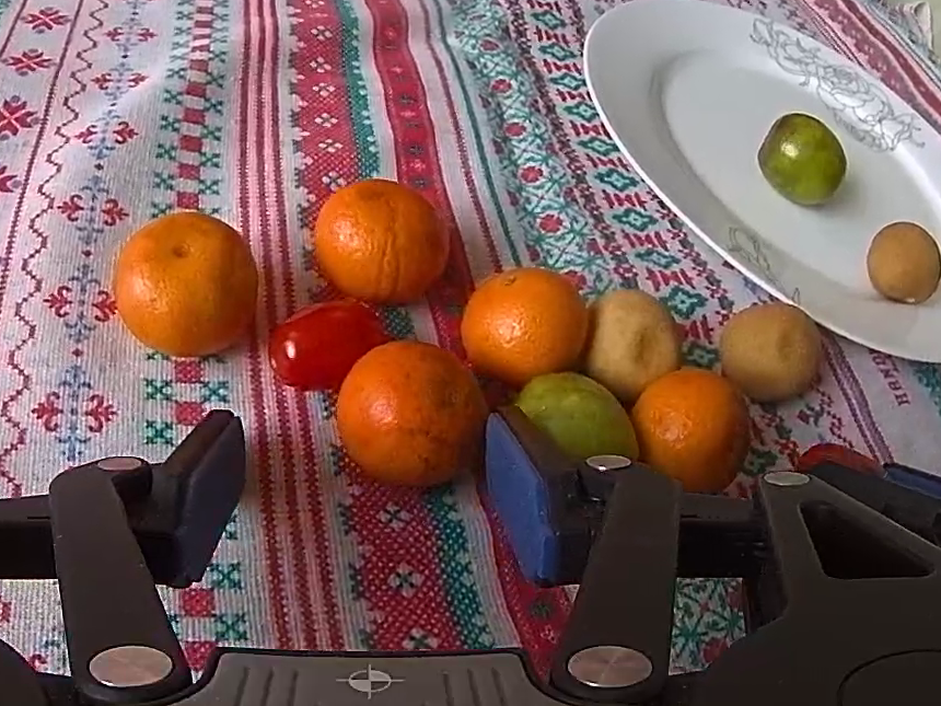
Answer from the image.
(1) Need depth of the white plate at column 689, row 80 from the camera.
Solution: 313 mm
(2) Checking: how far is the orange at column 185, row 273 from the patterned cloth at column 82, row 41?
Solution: 133 mm
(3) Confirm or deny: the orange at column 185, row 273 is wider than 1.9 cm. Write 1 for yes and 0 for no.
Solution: 1
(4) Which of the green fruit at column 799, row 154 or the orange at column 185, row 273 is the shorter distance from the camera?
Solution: the orange
